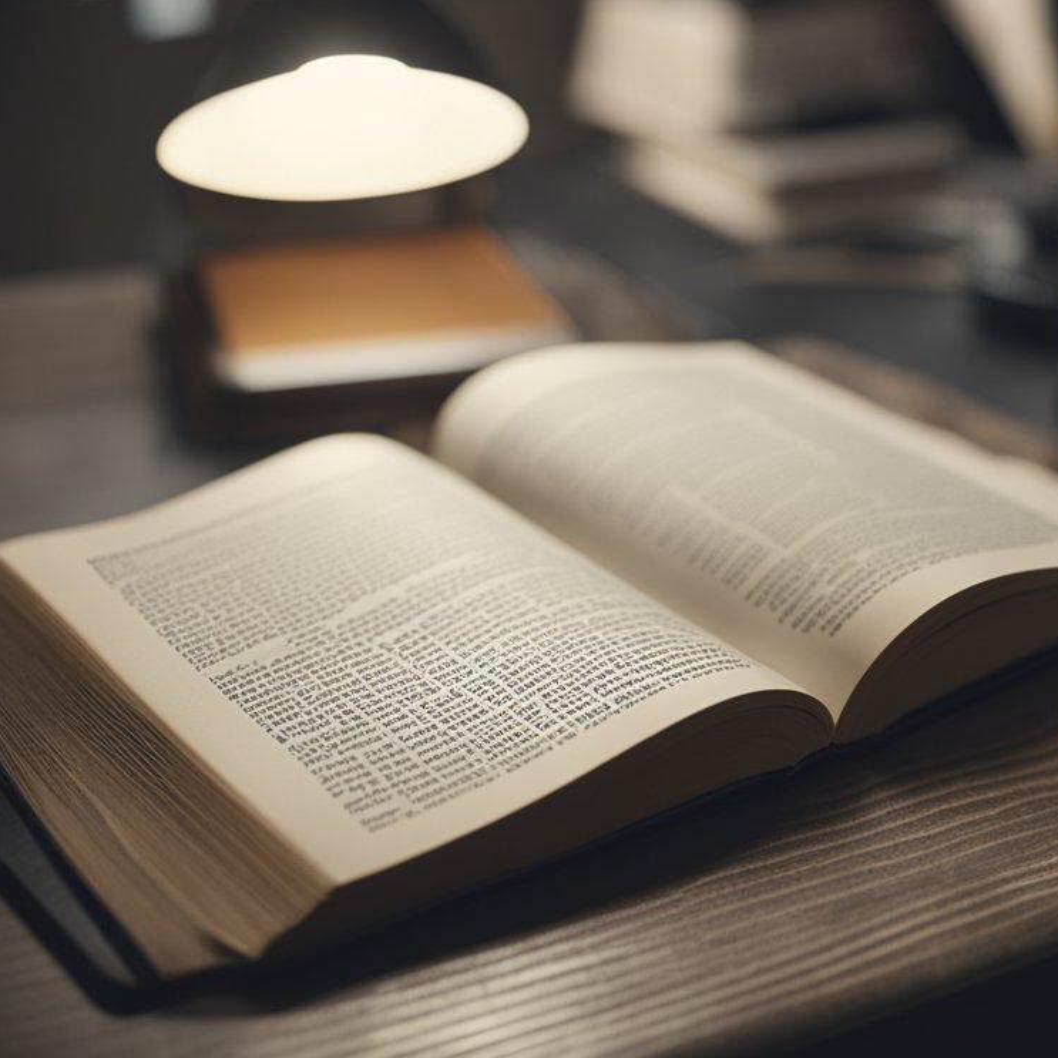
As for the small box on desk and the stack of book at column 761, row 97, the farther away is the stack of book.
